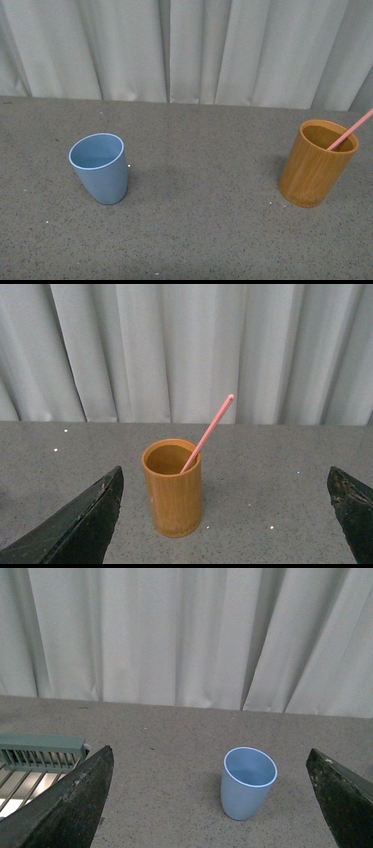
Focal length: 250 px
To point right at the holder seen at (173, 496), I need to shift 4 cm left and 18 cm down.
